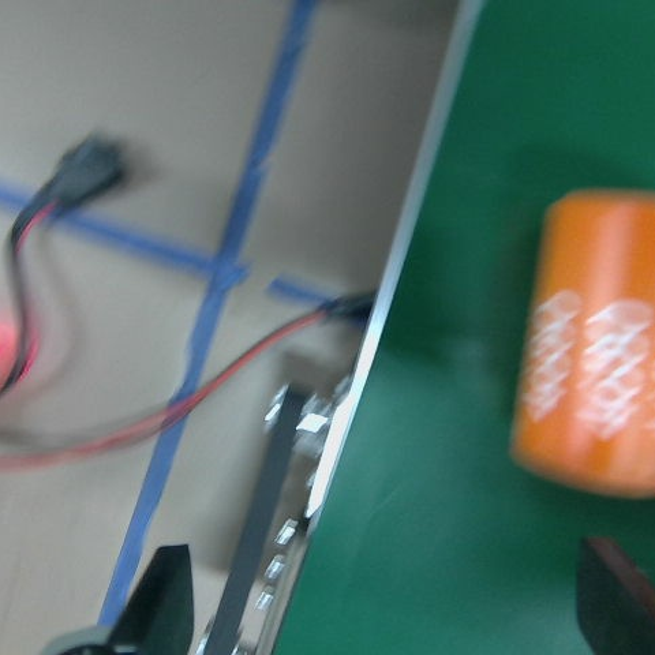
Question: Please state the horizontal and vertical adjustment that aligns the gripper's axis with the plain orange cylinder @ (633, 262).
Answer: right by 7.6 centimeters, then up by 7.4 centimeters

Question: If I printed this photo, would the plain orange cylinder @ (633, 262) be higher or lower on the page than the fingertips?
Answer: higher

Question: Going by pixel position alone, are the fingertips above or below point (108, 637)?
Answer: above

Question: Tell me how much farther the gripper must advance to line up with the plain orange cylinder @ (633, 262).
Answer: roughly 3.1 centimeters

